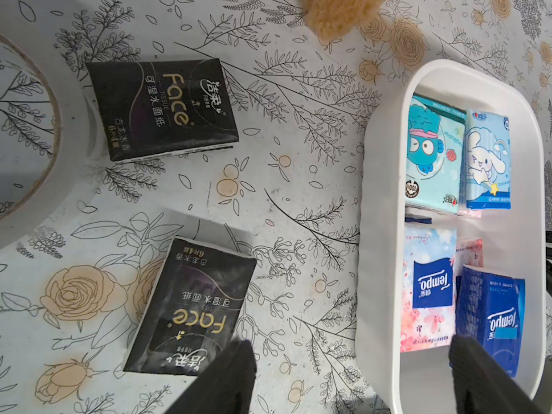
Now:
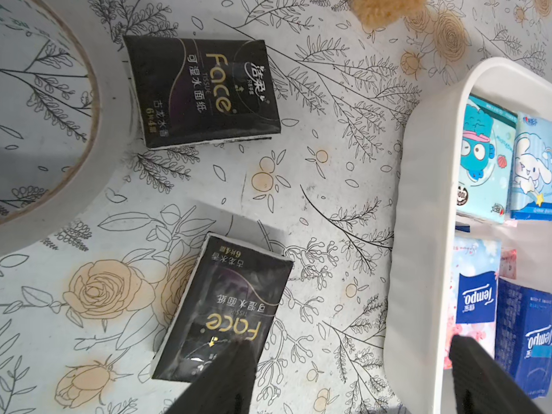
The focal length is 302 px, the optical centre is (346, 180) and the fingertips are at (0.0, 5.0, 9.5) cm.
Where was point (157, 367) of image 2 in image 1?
[128, 361]
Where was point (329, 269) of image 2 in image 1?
[297, 266]
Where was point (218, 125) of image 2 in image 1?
[177, 138]
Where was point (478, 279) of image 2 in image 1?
[433, 265]
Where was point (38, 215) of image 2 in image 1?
[7, 222]
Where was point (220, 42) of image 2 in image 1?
[176, 62]
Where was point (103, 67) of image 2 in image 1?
[63, 91]
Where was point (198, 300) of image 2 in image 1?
[164, 297]
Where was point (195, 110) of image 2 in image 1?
[154, 125]
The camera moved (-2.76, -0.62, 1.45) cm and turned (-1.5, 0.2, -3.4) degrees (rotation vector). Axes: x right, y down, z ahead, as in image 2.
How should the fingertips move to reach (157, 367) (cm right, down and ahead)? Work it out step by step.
Same point in image 1: (128, 361)
Lens distortion: small
With the camera's turn undone = (128, 361) rotated by (1.5, -0.2, 3.4) degrees = (120, 338)
Disparity in x = 120 - 157 = -37 px
Pixels from centre = 120 - 346 = -226 px
Depth = (focal length * move right - pixels from centre * move ahead) / disparity = (302 * (-2.76) - (-226) * 1.45) / (-37) = (-833.52 - (-327.7)) / (-37) = -505.82 / (-37) = 13.7 cm
Right of the camera ~ -8.6 cm
Down from the camera ~ 8.0 cm
From the fingertips = (right, down, depth) - fingertips = (-8.6, 8.0, 13.7) - (0.0, 5.0, 9.5) = (-8.6, 3.0, 4.2) cm
Would the fingertips close on that exact spot? no
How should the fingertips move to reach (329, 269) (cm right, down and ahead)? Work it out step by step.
Same point in image 1: (297, 266)
Lens distortion: small
With the camera's turn undone = (297, 266) rotated by (1.5, -0.2, 3.4) degrees = (292, 255)
Disparity in x = 292 - 329 = -37 px
Pixels from centre = 292 - 346 = -54 px
Depth = (focal length * move right - pixels from centre * move ahead) / disparity = (302 * (-2.76) - (-54) * 1.45) / (-37) = (-833.52 - (-78.3)) / (-37) = -755.22 / (-37) = 20.4 cm
Right of the camera ~ -1.2 cm
Down from the camera ~ 5.6 cm
From the fingertips = (right, down, depth) - fingertips = (-1.2, 5.6, 20.4) - (0.0, 5.0, 9.5) = (-1.2, 0.6, 10.9) cm
Would the fingertips close on that exact spot? no
